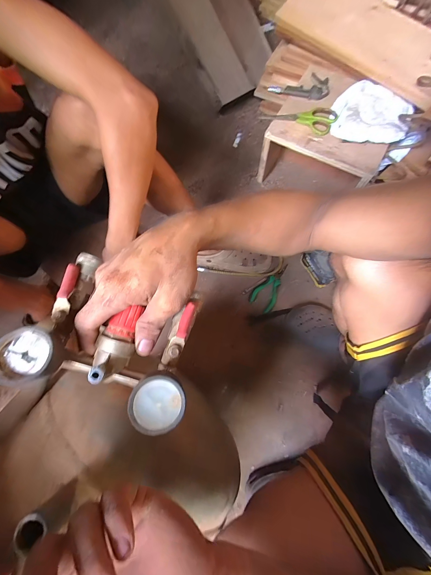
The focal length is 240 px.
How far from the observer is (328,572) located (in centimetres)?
23.7

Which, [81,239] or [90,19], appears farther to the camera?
[90,19]

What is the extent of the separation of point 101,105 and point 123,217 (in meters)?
0.167

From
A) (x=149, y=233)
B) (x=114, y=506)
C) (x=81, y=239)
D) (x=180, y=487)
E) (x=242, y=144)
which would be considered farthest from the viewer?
(x=242, y=144)

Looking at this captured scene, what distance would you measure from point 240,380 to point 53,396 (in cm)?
47.2

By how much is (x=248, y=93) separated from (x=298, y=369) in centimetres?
94.6

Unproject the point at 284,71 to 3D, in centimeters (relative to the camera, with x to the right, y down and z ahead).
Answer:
(22.3, -69.3, 77.7)

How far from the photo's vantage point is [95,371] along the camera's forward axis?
19.7cm

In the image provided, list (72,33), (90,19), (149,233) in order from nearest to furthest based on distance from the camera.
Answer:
1. (149,233)
2. (72,33)
3. (90,19)

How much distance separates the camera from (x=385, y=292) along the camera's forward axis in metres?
0.316

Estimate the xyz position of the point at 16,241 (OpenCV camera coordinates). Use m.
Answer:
(-0.471, -0.110, 0.572)

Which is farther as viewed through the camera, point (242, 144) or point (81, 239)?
point (242, 144)

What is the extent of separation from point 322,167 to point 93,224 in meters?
0.740

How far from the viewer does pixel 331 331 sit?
0.635 meters

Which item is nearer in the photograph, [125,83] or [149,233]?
[149,233]

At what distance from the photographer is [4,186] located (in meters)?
0.512

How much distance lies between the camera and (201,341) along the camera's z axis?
26.16 inches

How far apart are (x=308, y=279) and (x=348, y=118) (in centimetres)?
43.2

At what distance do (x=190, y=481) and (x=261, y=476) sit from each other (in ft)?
1.387

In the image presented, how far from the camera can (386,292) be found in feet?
1.034

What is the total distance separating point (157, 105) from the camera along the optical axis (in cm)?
37.0

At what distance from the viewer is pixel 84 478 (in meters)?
0.223

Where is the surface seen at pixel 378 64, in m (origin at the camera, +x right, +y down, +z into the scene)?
(0.550, -0.755, 0.817)
